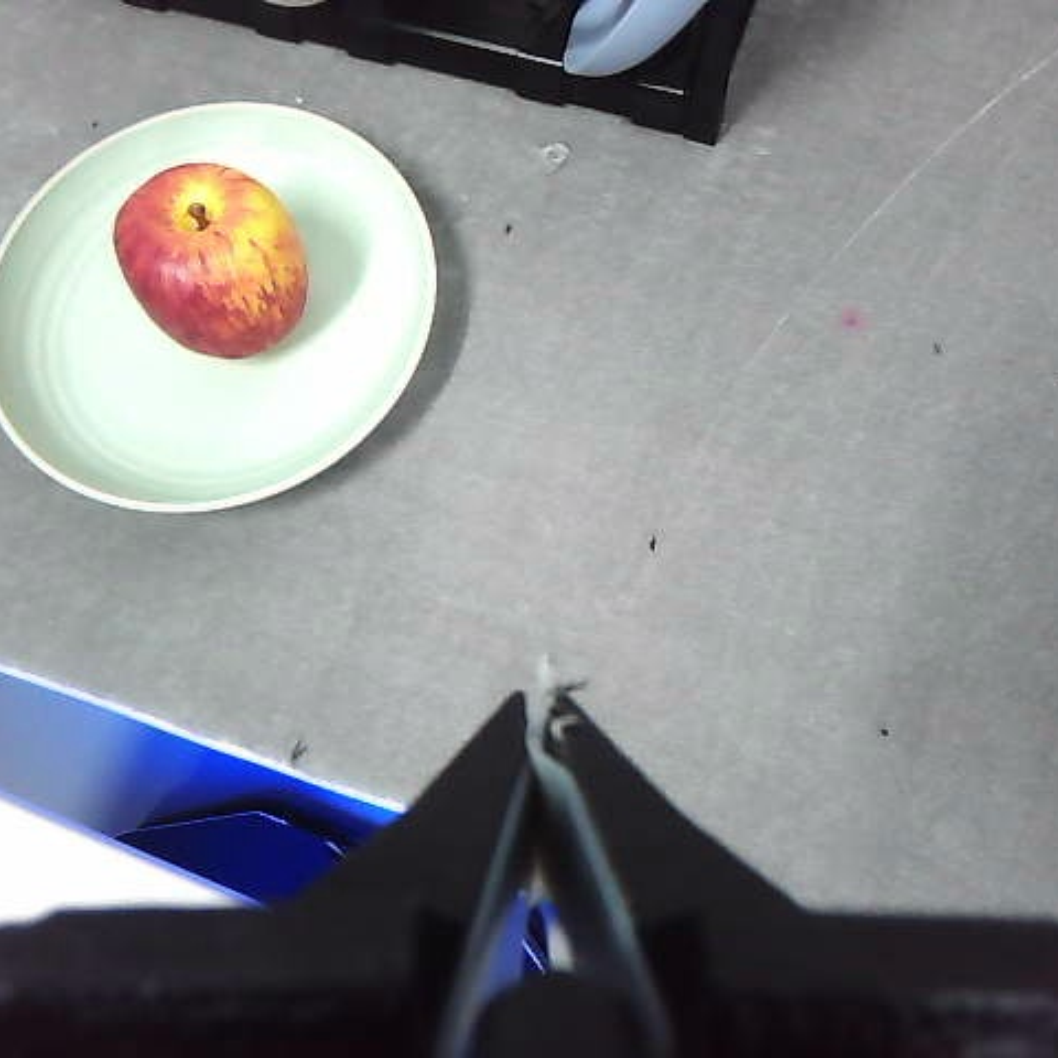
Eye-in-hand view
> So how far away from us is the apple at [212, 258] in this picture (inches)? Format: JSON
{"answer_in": 15.0}
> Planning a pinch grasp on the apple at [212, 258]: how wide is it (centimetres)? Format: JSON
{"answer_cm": 6.7}
